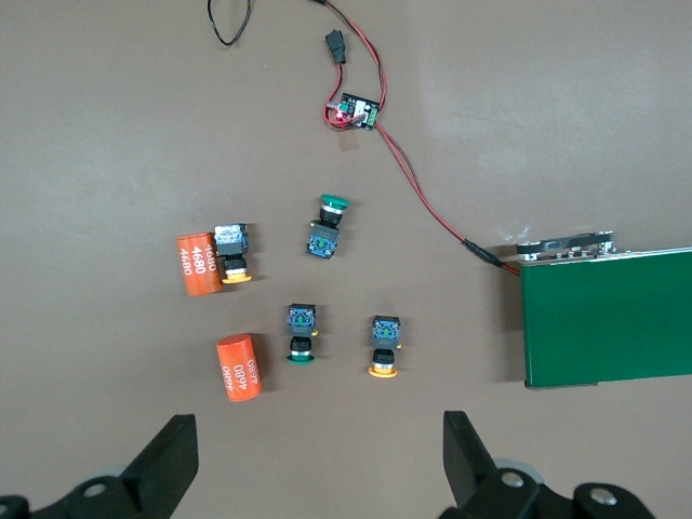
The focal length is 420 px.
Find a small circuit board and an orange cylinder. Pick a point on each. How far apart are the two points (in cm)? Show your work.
Small circuit board: at (354, 107), depth ~ 52.6 cm
Orange cylinder: at (236, 351), depth ~ 55.3 cm
Gap across the image ~ 34.9 cm
Depth gap = 55.3 - 52.6 = 2.7 cm
Distance = sqrt(gap across the image**2 + depth gap**2) = sqrt(34.9**2 + 2.7**2) = 35.0 cm
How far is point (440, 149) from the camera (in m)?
0.538
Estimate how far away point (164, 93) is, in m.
0.547
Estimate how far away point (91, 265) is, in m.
0.588
